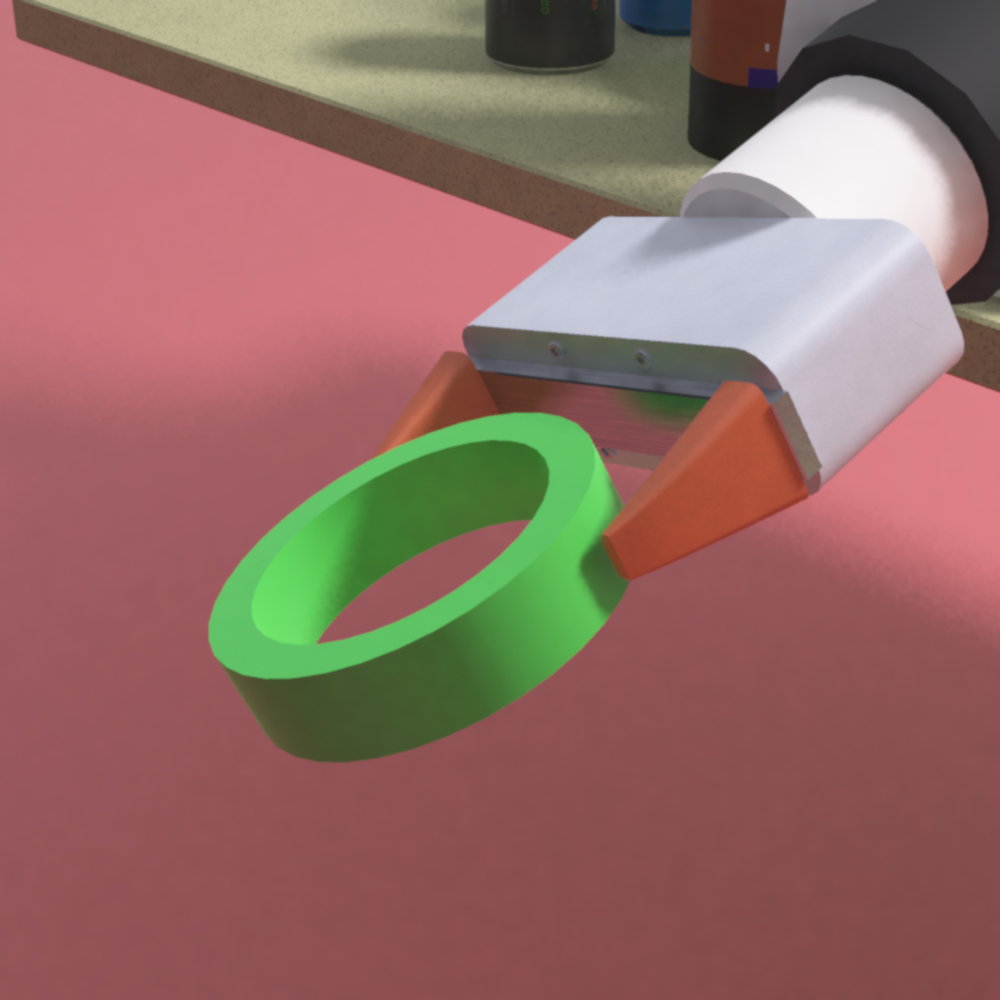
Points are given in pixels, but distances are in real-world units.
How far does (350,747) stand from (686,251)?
15.6 cm

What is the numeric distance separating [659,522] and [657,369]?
54 mm

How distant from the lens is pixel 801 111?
1.682 feet

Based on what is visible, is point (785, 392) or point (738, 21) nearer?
point (785, 392)

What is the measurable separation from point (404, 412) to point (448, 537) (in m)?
0.04

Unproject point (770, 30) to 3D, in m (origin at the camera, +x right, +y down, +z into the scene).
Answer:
(0.128, -0.222, 0.948)

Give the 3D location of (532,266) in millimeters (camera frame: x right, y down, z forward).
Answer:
(43, -310, 2663)

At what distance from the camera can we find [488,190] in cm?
101.3

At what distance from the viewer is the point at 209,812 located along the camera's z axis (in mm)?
1631

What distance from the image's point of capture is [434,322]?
2502 millimetres

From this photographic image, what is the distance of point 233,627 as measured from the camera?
0.46 m

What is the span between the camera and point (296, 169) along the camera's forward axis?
9.880 ft

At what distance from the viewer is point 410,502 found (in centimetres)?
49.7

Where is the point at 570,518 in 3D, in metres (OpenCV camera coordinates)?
(0.015, 0.004, 0.428)

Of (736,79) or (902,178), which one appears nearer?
(902,178)

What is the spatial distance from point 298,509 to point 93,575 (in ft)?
4.96

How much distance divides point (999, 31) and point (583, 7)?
61.9 cm

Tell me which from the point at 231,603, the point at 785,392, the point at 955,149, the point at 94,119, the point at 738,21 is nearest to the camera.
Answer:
the point at 785,392

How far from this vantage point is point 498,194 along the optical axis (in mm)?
1008

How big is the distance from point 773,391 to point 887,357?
0.03m

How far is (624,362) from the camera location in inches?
18.89

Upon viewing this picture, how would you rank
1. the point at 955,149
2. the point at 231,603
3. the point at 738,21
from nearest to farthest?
the point at 231,603 < the point at 955,149 < the point at 738,21

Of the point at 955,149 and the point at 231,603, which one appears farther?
the point at 955,149
